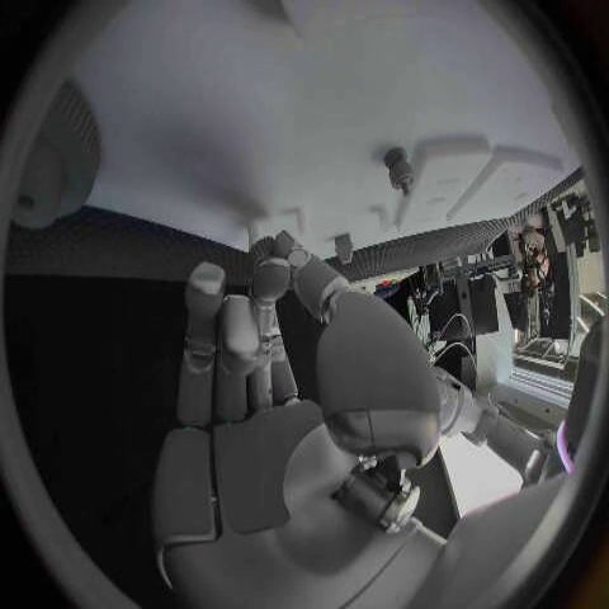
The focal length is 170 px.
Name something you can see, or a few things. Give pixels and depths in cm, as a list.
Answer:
- short stud (401, 166): 7.1 cm

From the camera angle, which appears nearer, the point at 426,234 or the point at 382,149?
the point at 382,149

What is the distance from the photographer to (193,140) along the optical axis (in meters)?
0.048

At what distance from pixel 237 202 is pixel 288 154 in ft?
0.141

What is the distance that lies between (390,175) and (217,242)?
0.472 feet

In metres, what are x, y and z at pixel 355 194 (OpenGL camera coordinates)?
(0.041, 0.064, -0.110)

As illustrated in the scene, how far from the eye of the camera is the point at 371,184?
0.329 feet

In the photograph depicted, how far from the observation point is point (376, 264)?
15.50 inches

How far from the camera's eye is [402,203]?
0.398 feet

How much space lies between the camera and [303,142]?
0.065 meters

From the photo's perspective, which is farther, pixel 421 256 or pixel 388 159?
pixel 421 256

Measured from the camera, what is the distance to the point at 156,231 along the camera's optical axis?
0.096 m

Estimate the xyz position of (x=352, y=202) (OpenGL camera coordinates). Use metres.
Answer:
(0.040, 0.063, -0.120)

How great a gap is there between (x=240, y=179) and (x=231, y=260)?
0.417 ft

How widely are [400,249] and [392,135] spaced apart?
268 millimetres

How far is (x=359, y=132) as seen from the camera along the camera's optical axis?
0.061 m

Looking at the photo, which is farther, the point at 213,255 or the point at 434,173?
the point at 213,255

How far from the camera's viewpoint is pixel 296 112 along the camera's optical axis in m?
0.050
